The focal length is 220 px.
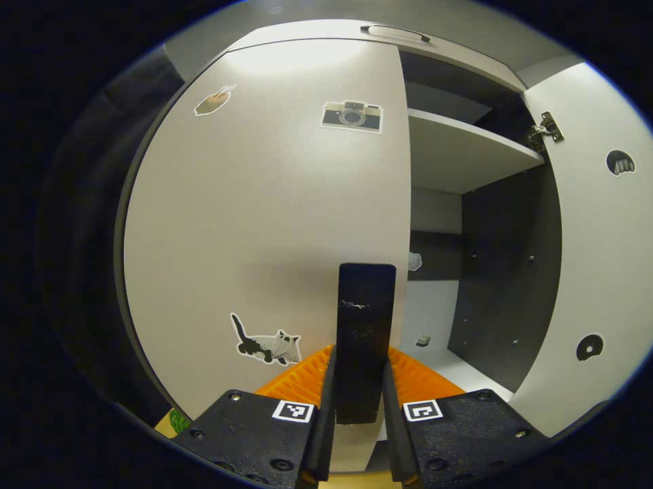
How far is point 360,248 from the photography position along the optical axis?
5.27 inches

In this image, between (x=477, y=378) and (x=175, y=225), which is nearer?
(x=175, y=225)

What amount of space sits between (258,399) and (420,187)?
0.461 meters

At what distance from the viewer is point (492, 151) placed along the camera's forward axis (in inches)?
7.80

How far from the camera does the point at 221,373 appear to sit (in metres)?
0.137

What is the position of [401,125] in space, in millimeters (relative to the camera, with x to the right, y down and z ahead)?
(53, -103, 135)

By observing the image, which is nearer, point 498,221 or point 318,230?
point 318,230

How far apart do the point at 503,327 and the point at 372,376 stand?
12.32 inches

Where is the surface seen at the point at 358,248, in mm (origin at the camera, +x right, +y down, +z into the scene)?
(20, 3, 134)

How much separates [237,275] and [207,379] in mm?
123

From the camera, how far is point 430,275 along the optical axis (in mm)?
415

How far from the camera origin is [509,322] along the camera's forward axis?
0.238m

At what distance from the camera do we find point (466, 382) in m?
0.256

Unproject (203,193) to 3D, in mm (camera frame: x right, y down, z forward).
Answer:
(-91, -42, 136)

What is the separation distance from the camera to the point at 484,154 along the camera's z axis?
21.4 cm

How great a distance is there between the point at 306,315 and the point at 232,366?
0.086m

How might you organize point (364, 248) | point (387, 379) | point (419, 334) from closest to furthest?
point (387, 379) < point (364, 248) < point (419, 334)

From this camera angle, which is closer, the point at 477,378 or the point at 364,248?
the point at 364,248

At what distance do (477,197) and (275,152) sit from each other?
1.318 feet

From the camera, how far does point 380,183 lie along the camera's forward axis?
134 millimetres

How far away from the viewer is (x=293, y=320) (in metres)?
0.135

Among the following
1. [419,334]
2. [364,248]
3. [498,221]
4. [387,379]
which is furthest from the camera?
[419,334]

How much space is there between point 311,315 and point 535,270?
31.0 centimetres
